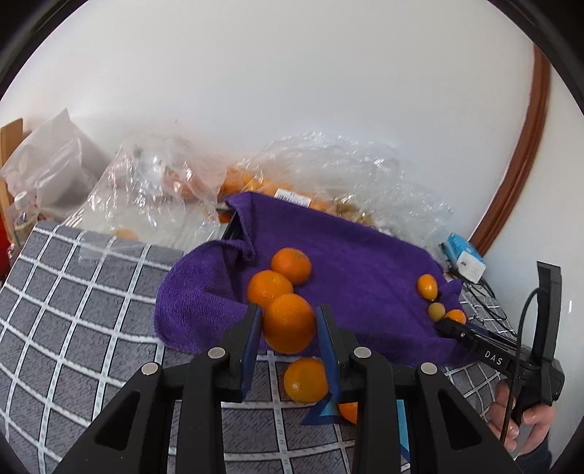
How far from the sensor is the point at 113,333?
4.86 inches

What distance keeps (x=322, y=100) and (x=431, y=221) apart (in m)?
0.34

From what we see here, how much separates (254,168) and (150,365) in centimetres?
33.4

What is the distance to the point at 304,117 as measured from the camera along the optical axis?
359mm

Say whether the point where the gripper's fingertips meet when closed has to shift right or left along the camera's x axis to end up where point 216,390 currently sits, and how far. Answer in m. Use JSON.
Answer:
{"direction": "left", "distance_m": 0.024}

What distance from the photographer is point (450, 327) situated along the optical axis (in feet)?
0.65

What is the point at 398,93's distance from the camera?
0.33m

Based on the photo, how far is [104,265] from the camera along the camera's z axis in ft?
0.52

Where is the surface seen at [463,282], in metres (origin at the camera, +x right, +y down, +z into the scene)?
(0.391, 0.067, 0.391)

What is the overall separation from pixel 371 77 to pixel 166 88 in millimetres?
387

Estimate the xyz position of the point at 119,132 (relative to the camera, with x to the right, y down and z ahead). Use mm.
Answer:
(-356, -252, 317)

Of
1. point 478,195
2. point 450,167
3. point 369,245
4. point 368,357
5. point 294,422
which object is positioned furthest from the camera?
point 478,195

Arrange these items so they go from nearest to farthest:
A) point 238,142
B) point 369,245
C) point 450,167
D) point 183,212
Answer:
1. point 183,212
2. point 369,245
3. point 238,142
4. point 450,167

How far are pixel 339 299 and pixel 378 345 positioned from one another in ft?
0.25

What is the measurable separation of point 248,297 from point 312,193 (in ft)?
0.83

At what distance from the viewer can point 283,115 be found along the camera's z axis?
354 millimetres

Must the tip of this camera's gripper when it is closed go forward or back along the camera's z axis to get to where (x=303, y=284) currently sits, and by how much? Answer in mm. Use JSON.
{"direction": "forward", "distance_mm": 105}

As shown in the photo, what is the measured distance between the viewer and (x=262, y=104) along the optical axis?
33.8 cm

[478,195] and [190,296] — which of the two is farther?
[478,195]

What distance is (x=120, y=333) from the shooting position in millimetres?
127

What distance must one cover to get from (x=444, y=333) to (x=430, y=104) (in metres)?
0.45

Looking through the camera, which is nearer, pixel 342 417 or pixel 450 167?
pixel 342 417

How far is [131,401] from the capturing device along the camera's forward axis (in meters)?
0.05

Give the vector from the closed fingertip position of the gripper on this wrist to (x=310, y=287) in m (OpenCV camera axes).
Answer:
(0.023, 0.002, 0.105)

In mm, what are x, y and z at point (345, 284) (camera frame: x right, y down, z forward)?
(67, 38, 259)

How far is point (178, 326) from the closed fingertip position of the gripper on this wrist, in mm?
78

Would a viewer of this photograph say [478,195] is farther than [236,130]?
Yes
